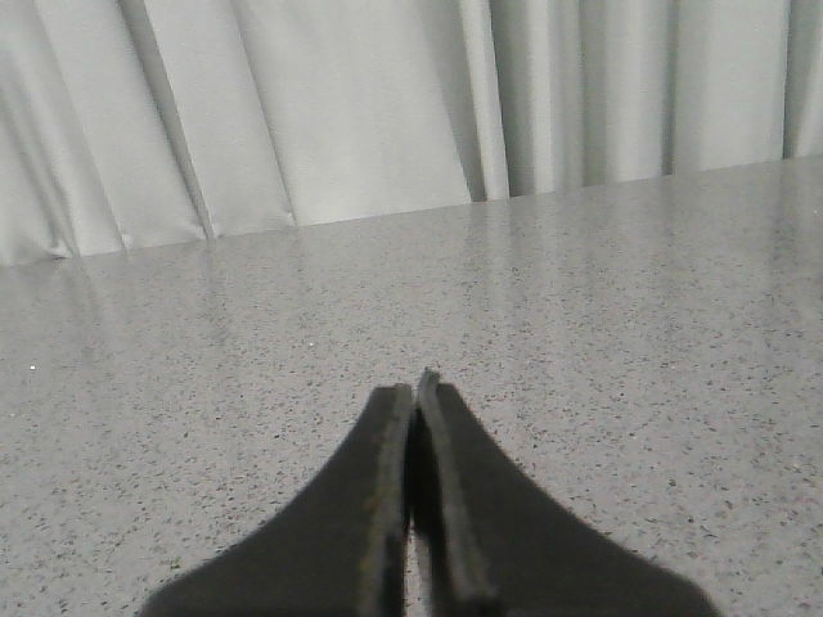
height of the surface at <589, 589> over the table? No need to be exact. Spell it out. twelve centimetres
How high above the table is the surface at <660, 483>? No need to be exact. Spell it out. zero centimetres
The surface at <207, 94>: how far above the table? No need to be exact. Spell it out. fifteen centimetres
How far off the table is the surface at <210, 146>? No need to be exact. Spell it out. ten centimetres
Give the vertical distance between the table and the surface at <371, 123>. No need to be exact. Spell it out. ten centimetres
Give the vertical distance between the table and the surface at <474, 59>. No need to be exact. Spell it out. fifteen centimetres
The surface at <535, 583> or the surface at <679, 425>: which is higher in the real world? the surface at <535, 583>
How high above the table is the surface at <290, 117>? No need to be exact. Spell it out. eleven centimetres
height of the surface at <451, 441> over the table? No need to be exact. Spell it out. eleven centimetres
